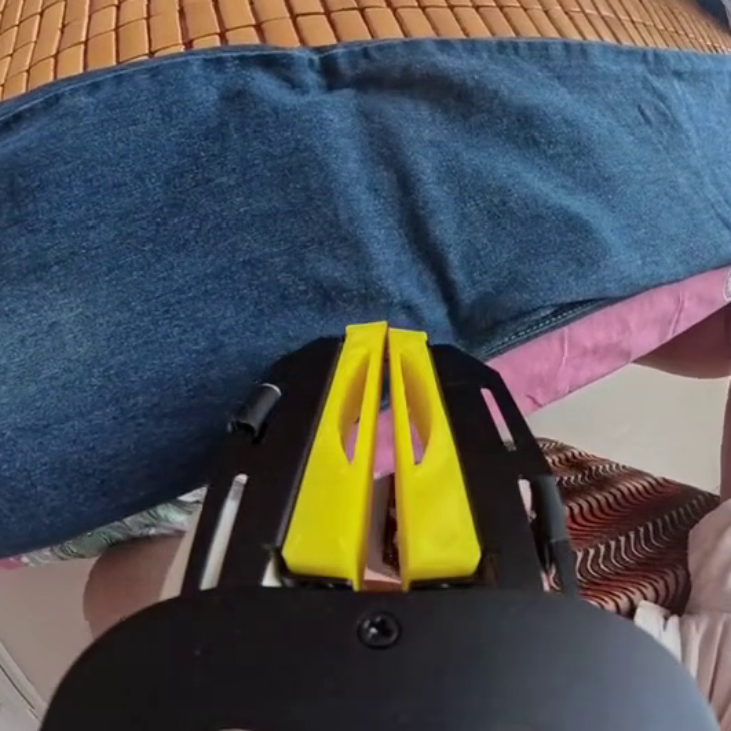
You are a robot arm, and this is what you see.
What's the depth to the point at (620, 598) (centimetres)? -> 26
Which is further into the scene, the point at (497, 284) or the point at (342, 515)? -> point at (497, 284)
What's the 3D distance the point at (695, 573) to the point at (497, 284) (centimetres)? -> 34
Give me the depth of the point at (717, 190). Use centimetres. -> 23
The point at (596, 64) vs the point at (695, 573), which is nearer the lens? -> point at (596, 64)
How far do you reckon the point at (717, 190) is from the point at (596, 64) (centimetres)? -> 16
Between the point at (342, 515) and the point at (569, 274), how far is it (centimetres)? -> 20
